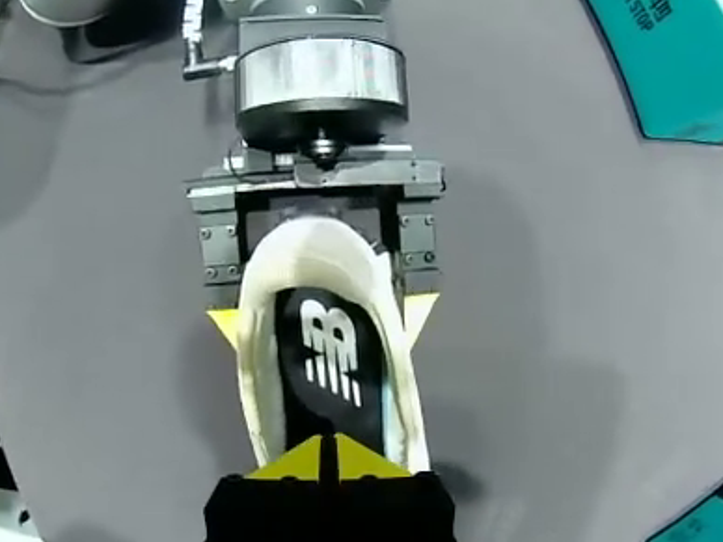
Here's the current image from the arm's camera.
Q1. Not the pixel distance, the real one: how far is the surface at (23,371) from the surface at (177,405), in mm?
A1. around 153 millimetres

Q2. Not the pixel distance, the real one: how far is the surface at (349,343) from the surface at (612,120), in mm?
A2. around 283 millimetres

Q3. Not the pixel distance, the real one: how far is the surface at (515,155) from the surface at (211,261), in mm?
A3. around 214 millimetres

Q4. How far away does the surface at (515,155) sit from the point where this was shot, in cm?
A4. around 26.0 centimetres

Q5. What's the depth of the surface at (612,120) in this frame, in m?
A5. around 0.267 metres

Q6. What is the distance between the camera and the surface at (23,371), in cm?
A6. around 22.9 centimetres

